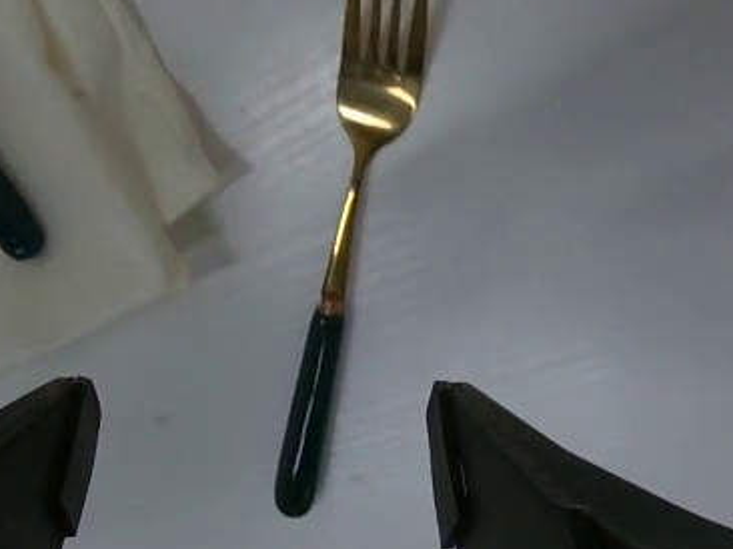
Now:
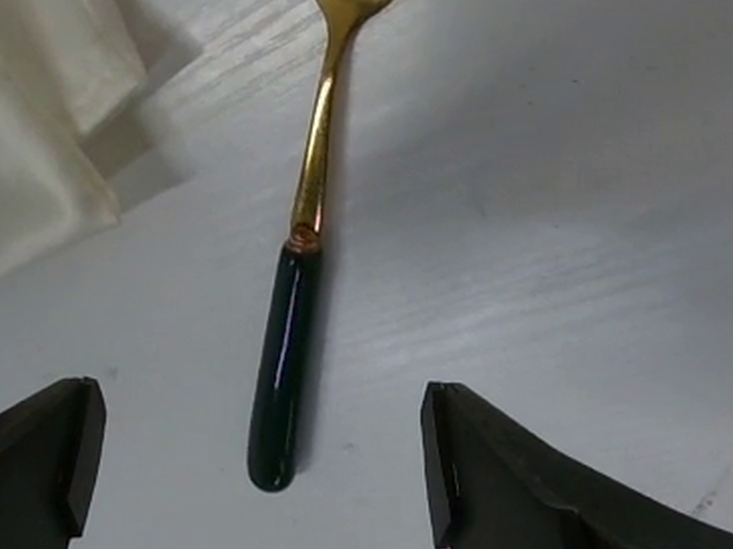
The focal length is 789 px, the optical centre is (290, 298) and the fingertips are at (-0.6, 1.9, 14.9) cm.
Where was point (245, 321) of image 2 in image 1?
[279, 373]
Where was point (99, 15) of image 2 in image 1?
[185, 137]
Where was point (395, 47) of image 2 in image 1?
[404, 166]
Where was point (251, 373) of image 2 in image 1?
[283, 414]
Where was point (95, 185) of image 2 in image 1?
[174, 260]
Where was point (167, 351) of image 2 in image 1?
[213, 398]
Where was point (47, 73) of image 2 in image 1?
[143, 178]
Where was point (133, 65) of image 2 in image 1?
[208, 173]
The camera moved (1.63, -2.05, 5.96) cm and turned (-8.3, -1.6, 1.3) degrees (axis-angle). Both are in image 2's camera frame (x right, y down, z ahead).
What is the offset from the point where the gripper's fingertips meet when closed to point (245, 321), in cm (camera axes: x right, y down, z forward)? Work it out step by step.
In image 1: (279, 373)
Lens distortion: small
With the camera's turn undone = (279, 373) rotated by (8.3, 1.6, -1.3) degrees = (301, 258)
Parallax in y = 258 - 321 = -63 px
Pixels from centre = 258 - 298 = -40 px
Depth = (focal length * move down - pixels from centre * move ahead) / parallax = (789 * (-2.05) - (-40) * 5.96) / (-63) = (-1617.45 - (-238.4)) / (-63) = -1379.05 / (-63) = 21.9 cm
Right of the camera = (x - centre x) * depth / focal length = (245 - 290) * 21.9 / 789 = -1.2 cm
Down from the camera = (y - centre y) * depth / focal length = (321 - 298) * 21.9 / 789 = 0.6 cm
Offset = (right, down, depth) - fingertips = (-1.2, 0.6, 21.9) - (-0.6, 1.9, 14.9) = (-0.6, -1.3, 7.0) cm
Would the fingertips close on that exact spot? no
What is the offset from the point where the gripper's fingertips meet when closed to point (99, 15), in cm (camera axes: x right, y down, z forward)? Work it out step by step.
In image 1: (185, 137)
Lens distortion: small
With the camera's turn undone = (185, 137) rotated by (8.3, 1.6, -1.3) degrees = (198, 17)
Parallax in x = 198 - 99 = 99 px
Pixels from centre = 198 - 290 = -92 px
Depth = (focal length * move right - pixels from centre * move ahead) / parallax = (789 * 1.63 - (-92) * 5.96) / 99 = (1286.07 - (-548.32)) / 99 = 1834.39 / 99 = 18.5 cm
Right of the camera = (x - centre x) * depth / focal length = (99 - 290) * 18.5 / 789 = -4.5 cm
Down from the camera = (y - centre y) * depth / focal length = (15 - 298) * 18.5 / 789 = -6.6 cm
Offset = (right, down, depth) - fingertips = (-4.5, -6.6, 18.5) - (-0.6, 1.9, 14.9) = (-3.9, -8.5, 3.6) cm
Would the fingertips close on that exact spot? no
